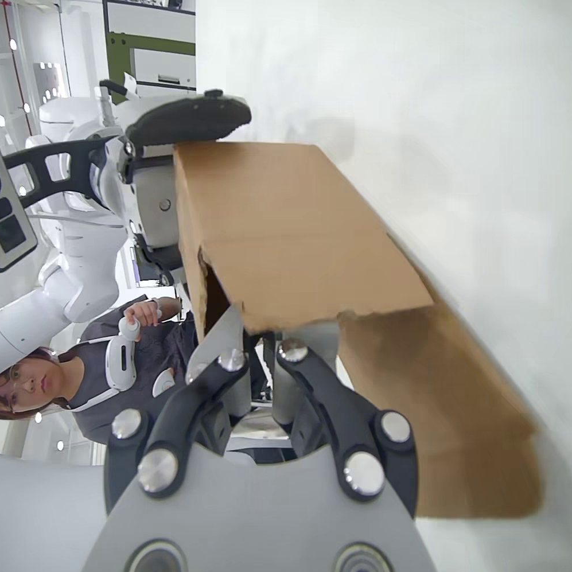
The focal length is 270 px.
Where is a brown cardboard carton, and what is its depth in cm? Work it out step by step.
Pixel: (272, 223)
Edge pixels: (184, 143), (477, 516)
Span in pixels = sqrt((477 - 184)**2 + (516 - 143)**2) = 474 px
True span ~ 20.2 cm
Distance = focal length * true span / span in pixels = 270 * 20.2 / 474 = 11.5 cm
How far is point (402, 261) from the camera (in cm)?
10.5
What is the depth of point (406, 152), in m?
0.100
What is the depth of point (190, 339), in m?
0.848
